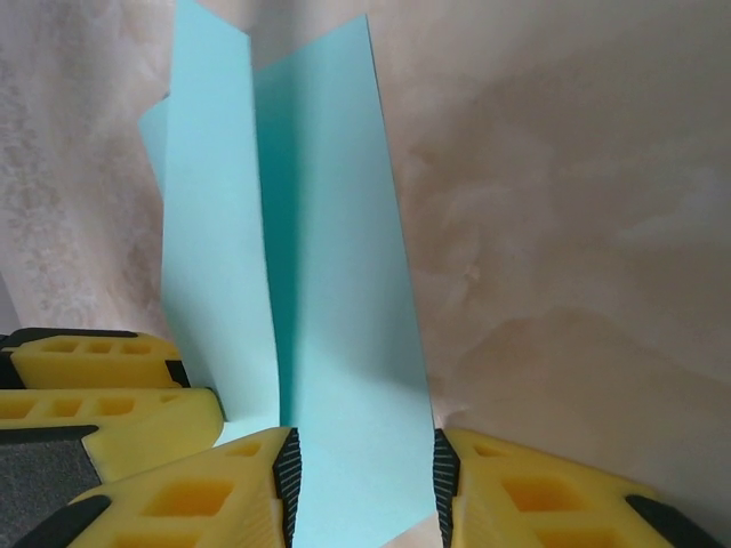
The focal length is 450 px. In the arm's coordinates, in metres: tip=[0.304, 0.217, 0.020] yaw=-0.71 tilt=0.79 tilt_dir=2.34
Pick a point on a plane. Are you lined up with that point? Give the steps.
Plane: at (321, 252)
Spot straight below the gripper: (402, 424)
Gap right in the picture ≈ -0.024 m
Gap up in the picture ≈ 0.034 m
Picture right, in the arm's axes = (cos(yaw), sin(yaw)) = (cos(-0.71), sin(-0.71)) = (0.758, -0.652)
Picture up, in the arm's axes = (-sin(yaw), cos(yaw)) = (0.652, 0.758)
Move = gap right × picture right + gap up × picture up = -0.024 × (0.758, -0.652) + 0.034 × (0.652, 0.758) = (0.004, 0.041) m
New position = tip + move = (0.304, 0.217) + (0.004, 0.041) = (0.308, 0.258) m
Distance to move = √(0.004² + 0.041²) = 0.041 m
Lined up (within 0.02 m)? 0.041 ≥ 0.02, so no
